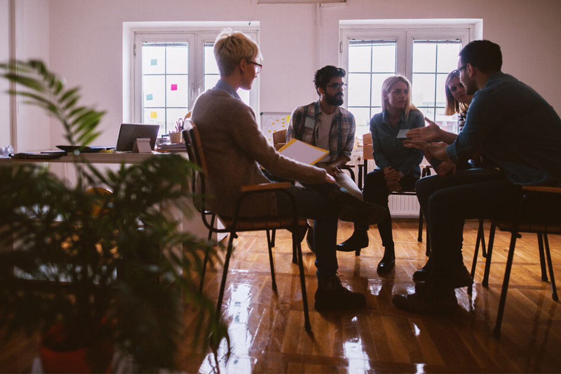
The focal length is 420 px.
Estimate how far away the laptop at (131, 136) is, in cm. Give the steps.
Endpoints: (117, 137), (157, 137)
Real span ~ 22.1 cm
Span in pixels = 157 - 117 = 40 px
Depth = focal length * real span / span in pixels = 420 * 22.1 / 40 = 232.1 cm
